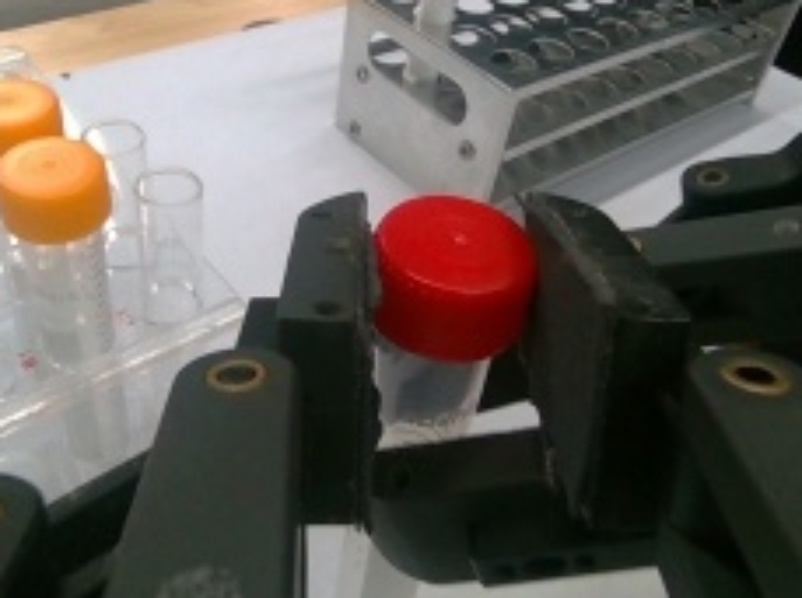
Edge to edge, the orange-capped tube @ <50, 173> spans 1.9 cm.
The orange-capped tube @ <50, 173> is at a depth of 14.2 cm.
